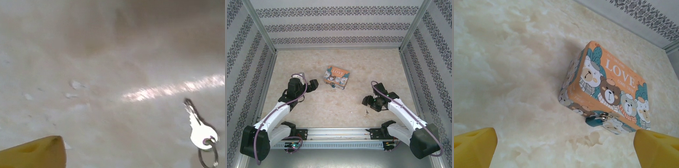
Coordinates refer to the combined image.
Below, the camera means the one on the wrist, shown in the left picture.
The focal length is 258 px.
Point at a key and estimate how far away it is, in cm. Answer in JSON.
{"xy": [201, 132], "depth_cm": 14.1}
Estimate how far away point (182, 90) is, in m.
0.137
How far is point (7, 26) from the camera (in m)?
0.168
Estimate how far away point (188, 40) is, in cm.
12.6
